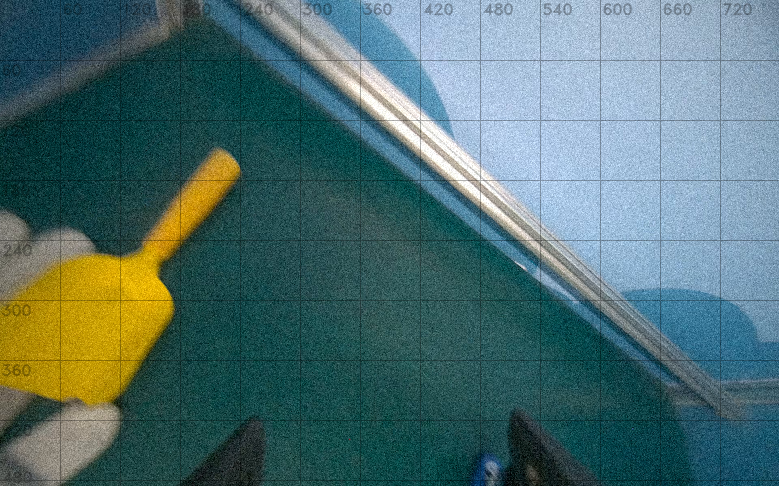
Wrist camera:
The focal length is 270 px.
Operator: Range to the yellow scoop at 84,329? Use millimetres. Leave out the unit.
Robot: 170
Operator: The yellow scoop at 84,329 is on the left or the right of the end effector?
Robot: left
